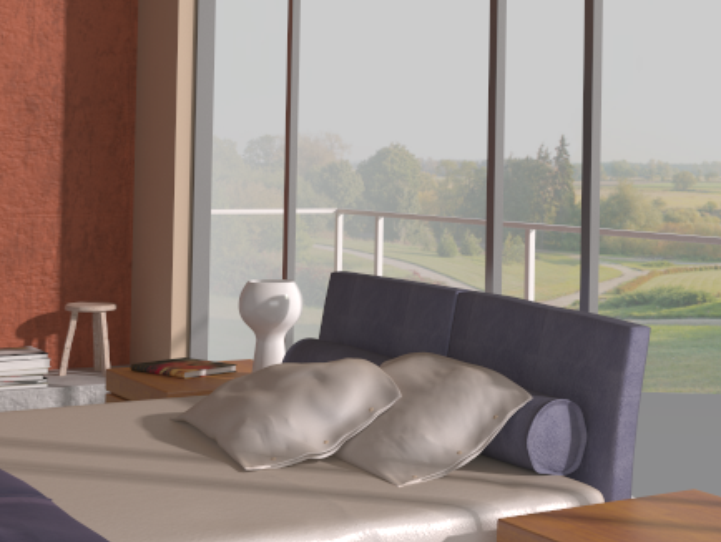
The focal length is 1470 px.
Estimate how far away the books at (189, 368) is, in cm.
531.8
